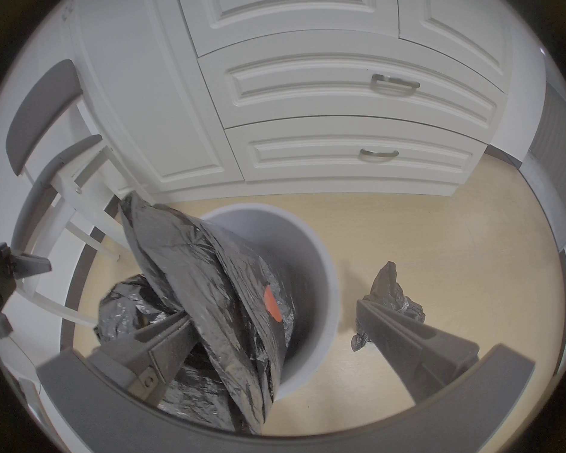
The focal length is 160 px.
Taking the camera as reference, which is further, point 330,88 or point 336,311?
point 330,88

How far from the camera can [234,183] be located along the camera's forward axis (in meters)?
0.514

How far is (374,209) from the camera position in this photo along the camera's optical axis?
0.454 m

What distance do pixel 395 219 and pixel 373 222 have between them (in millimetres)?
83

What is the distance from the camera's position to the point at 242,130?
0.347 meters

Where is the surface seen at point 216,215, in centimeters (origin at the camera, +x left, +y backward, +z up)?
(9.2, -20.5, 1.5)

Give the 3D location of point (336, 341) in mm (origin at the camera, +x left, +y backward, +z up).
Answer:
(-117, -281, -248)

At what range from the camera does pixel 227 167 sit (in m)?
0.448

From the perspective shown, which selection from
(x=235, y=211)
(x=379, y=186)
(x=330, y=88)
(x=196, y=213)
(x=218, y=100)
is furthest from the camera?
(x=196, y=213)

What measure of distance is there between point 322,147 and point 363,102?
14.8 cm

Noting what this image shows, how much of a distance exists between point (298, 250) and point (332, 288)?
8.3 centimetres

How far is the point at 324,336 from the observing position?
112 mm

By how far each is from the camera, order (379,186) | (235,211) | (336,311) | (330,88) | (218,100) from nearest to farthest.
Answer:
(336,311) → (235,211) → (330,88) → (218,100) → (379,186)

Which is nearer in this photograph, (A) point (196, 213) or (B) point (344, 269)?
(B) point (344, 269)

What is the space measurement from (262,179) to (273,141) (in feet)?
0.447

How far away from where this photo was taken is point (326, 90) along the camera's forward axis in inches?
9.88

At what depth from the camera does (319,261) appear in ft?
0.518

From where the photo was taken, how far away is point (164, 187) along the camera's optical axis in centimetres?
53.1

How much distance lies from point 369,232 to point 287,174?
295 millimetres

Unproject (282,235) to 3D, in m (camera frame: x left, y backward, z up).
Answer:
(0.001, -0.220, -0.012)

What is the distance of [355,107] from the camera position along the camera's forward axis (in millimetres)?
271

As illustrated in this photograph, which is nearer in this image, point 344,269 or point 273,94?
point 273,94

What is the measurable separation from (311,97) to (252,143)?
18.4 cm
